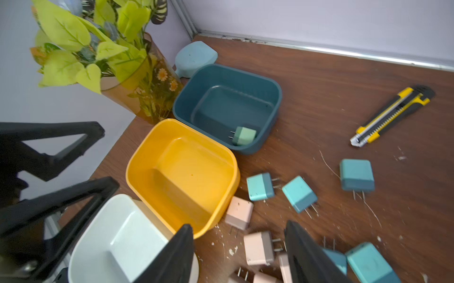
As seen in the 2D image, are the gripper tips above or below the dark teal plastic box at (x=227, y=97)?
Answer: The gripper tips appear below the dark teal plastic box at (x=227, y=97) in the 2D image.
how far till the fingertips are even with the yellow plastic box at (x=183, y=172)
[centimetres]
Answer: Along where the gripper points, the separation between its tips and the yellow plastic box at (x=183, y=172) is 25.8 centimetres.
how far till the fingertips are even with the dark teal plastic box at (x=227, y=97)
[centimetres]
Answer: Along where the gripper points, the separation between its tips and the dark teal plastic box at (x=227, y=97) is 38.4 centimetres.
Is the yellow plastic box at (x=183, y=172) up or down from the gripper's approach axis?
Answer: In the gripper's frame, pointing straight at the yellow plastic box at (x=183, y=172) requires the gripper to move down.
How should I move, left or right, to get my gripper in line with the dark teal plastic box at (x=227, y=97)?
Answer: To reach the dark teal plastic box at (x=227, y=97), the hand has to go left.
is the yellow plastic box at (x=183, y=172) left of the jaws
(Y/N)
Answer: Y
